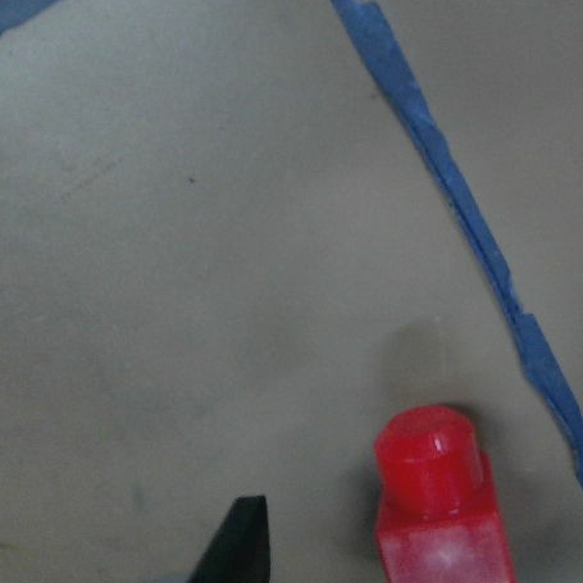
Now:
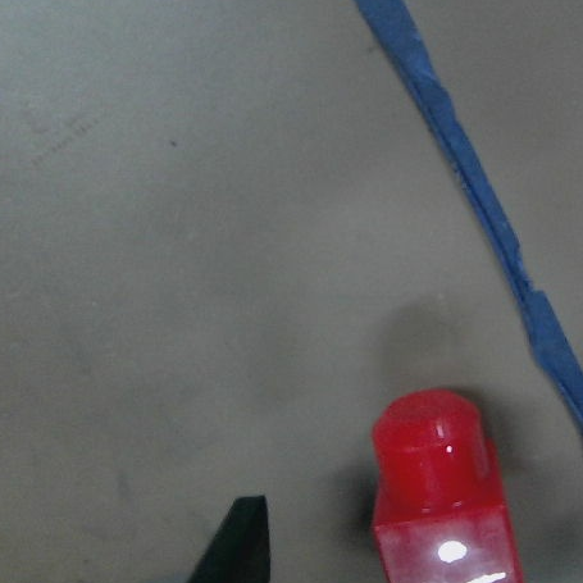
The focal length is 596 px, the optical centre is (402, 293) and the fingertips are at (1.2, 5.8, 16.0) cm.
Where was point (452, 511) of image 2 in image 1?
[449, 518]
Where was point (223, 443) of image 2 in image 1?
[233, 456]
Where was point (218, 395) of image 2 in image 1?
[229, 411]
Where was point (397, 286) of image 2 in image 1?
[397, 310]
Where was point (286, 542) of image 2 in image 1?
[294, 549]
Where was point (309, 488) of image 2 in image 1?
[315, 498]
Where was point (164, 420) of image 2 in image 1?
[178, 436]
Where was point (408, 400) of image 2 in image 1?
[407, 415]
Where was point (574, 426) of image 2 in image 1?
[563, 438]
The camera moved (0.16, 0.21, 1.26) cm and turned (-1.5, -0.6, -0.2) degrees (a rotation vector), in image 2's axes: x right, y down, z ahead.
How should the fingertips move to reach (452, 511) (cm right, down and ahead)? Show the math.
In image 1: (449, 518)
Lens distortion: small
With the camera's turn undone = (449, 518) rotated by (1.5, 0.6, 0.2) degrees = (454, 501)
Shift in y = 501 - 511 = -10 px
Pixels from centre = 501 - 293 = 208 px
Depth = (focal length * move down - pixels from centre * move ahead) / shift = (596 * 0.21 - 208 * 1.26) / (-10) = (125.16 - 262.08) / (-10) = -136.92 / (-10) = 13.7 cm
Right of the camera = (x - centre x) * depth / focal length = (452 - 402) * 13.7 / 596 = 1.1 cm
Down from the camera = (y - centre y) * depth / focal length = (511 - 293) * 13.7 / 596 = 5.0 cm
Offset = (right, down, depth) - fingertips = (1.1, 5.0, 13.7) - (1.2, 5.8, 16.0) = (-0.1, -0.8, -2.3) cm
Between the fingers? yes
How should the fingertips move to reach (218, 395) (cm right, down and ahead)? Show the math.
In image 1: (229, 411)
Lens distortion: small
With the camera's turn undone = (229, 411) rotated by (1.5, 0.6, 0.2) degrees = (236, 394)
Shift in x = 236 - 218 = 18 px
Pixels from centre = 236 - 402 = -166 px
Depth = (focal length * move right - pixels from centre * move ahead) / shift = (596 * 0.16 - (-166) * 1.26) / 18 = (95.36 - (-209.16)) / 18 = 304.52 / 18 = 16.9 cm
Right of the camera = (x - centre x) * depth / focal length = (218 - 402) * 16.9 / 596 = -5.2 cm
Down from the camera = (y - centre y) * depth / focal length = (395 - 293) * 16.9 / 596 = 2.9 cm
Offset = (right, down, depth) - fingertips = (-5.2, 2.9, 16.9) - (1.2, 5.8, 16.0) = (-6.4, -2.9, 0.9) cm
Between the fingers? no
